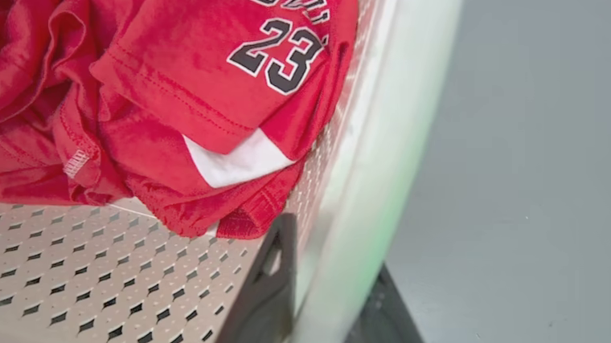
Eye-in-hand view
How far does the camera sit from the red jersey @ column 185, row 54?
Roughly 18.2 centimeters

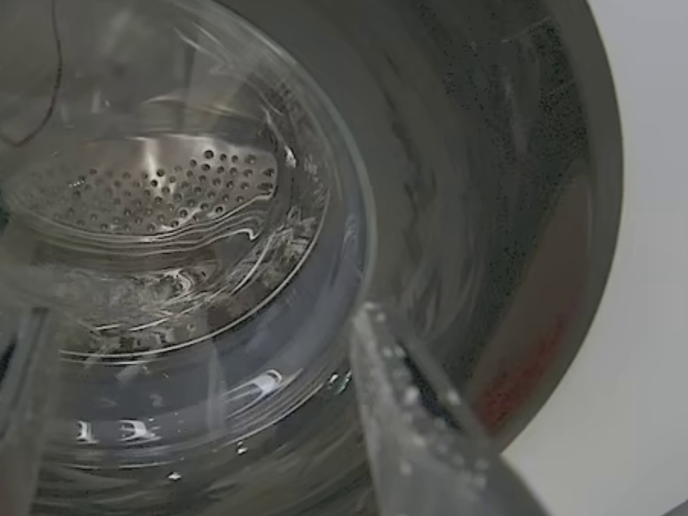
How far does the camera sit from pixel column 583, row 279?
Roughly 38.1 centimeters

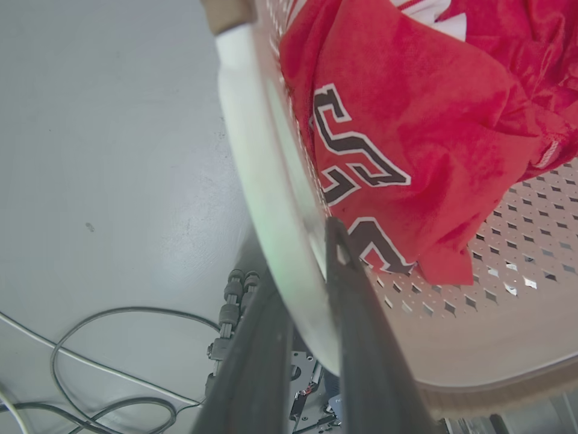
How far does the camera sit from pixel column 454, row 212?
Roughly 18.0 centimeters

